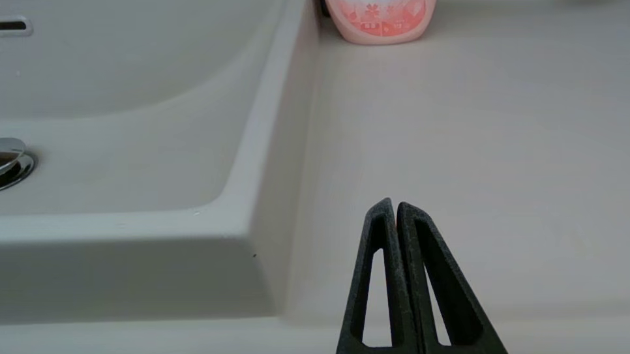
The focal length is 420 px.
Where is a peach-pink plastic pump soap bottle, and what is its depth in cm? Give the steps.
Location: (379, 17)
Endpoints: (332, 20), (430, 20)
Apparent size = 430 - 332 = 98 px
True size ≈ 9.0 cm
Depth = focal length · true size / apparent size = 420 · 9.0 / 98 = 38.6 cm
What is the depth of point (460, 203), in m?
0.25
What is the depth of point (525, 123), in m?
0.30
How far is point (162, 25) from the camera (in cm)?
39.3
